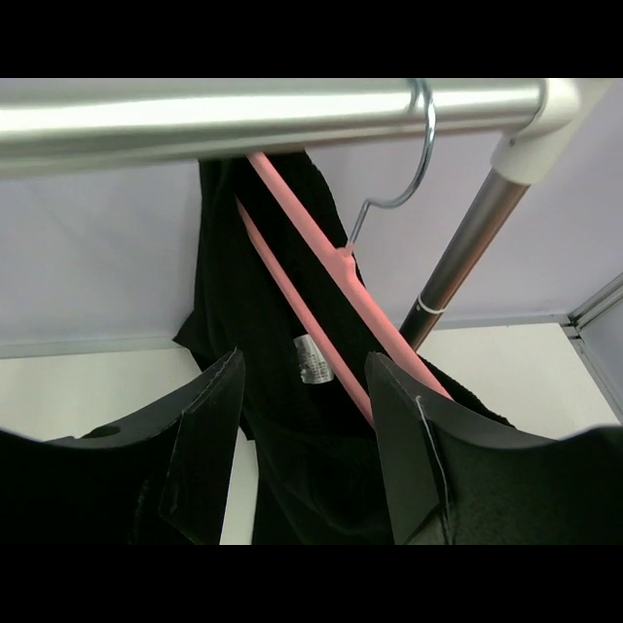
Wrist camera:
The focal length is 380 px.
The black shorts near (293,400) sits 9.8 inches from the camera.
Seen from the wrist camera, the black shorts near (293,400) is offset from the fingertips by 0.4 inches left.
